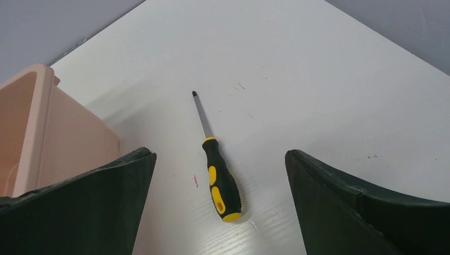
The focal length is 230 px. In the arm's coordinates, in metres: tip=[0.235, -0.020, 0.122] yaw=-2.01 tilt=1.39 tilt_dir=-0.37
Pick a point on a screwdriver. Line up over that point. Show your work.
Screwdriver: pixel (219, 173)
Going straight down, the gripper lands at: (257, 192)
Gap right in the image ≈ -0.034 m
Gap up in the image ≈ 0.017 m
Image right, in the arm's axes = (cos(yaw), sin(yaw)) = (cos(-2.01), sin(-2.01)) = (-0.425, -0.905)
Image up, in the arm's axes = (-sin(yaw), cos(yaw)) = (0.905, -0.425)
Move = gap right × image right + gap up × image up = -0.034 × (-0.425, -0.905) + 0.017 × (0.905, -0.425) = (0.030, 0.024) m
Target = tip + move = (0.235, -0.020) + (0.030, 0.024) = (0.265, 0.004) m
Length of the move = √(0.030² + 0.024²) = 0.038 m
Lined up before the move (within 0.02 m)? 0.038 ≥ 0.02, so no
